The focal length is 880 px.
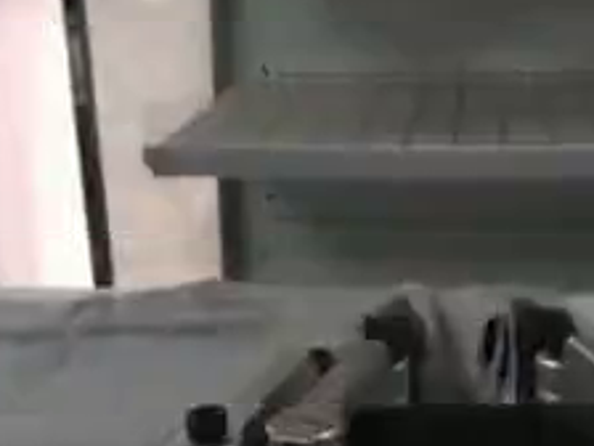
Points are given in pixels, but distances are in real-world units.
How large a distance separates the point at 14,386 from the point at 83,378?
2.8 cm

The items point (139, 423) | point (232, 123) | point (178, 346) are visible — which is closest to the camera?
point (139, 423)

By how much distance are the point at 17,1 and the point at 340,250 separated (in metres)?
0.81

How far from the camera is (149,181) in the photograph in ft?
3.75

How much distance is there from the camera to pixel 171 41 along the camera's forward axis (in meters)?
1.18

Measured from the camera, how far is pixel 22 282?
1904mm

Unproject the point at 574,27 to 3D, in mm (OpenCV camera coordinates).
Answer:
(416, -292, 1258)

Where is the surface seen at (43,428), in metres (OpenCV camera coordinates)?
(-0.098, 0.080, 0.377)

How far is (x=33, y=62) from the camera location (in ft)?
5.74

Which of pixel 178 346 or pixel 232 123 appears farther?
pixel 232 123

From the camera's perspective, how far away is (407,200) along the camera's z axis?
1364 mm

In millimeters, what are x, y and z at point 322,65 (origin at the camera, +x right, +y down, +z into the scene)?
(43, -246, 1371)

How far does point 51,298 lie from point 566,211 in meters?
0.97

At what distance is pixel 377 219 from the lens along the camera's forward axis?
1382 millimetres

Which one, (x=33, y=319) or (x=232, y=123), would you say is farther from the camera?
(x=232, y=123)

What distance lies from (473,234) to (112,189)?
0.57 metres

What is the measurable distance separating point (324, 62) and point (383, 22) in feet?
0.37

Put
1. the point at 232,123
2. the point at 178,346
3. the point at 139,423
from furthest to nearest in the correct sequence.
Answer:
1. the point at 232,123
2. the point at 178,346
3. the point at 139,423

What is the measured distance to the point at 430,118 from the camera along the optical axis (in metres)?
1.09

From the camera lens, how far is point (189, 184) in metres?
1.24

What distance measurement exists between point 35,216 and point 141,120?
0.82m

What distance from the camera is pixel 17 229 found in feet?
6.14
